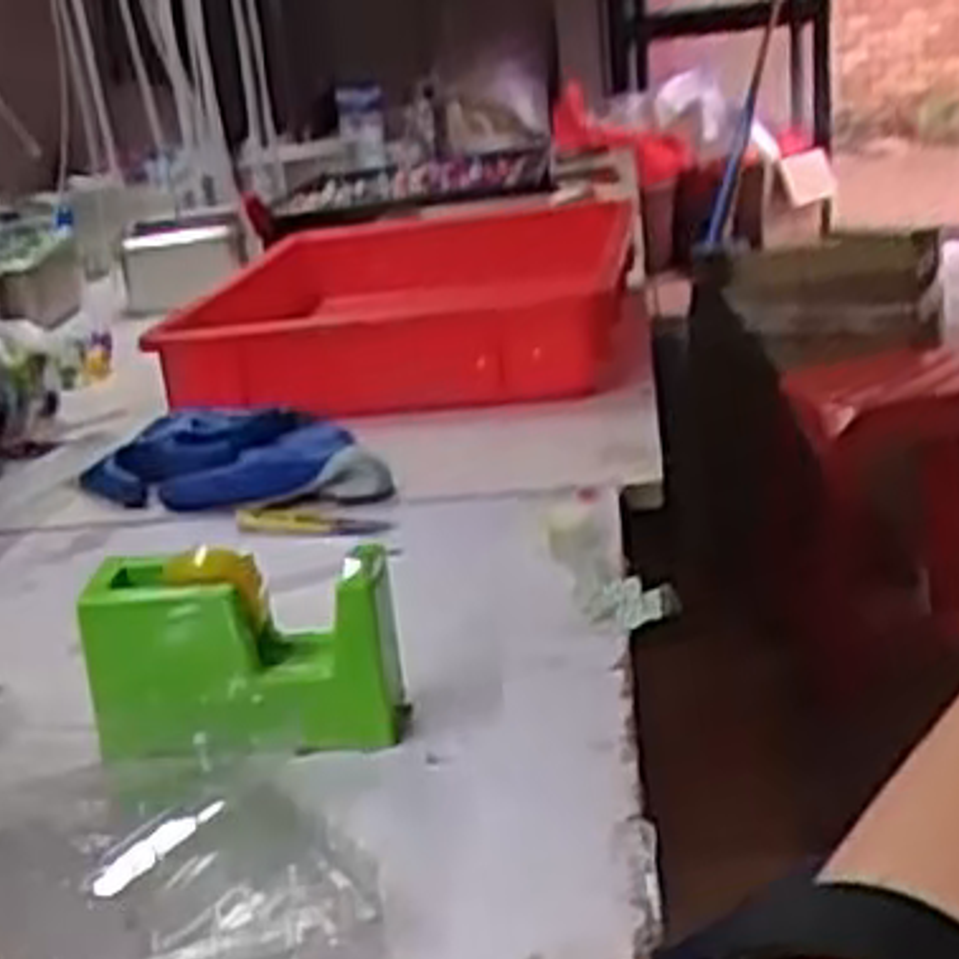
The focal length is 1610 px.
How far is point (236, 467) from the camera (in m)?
1.04
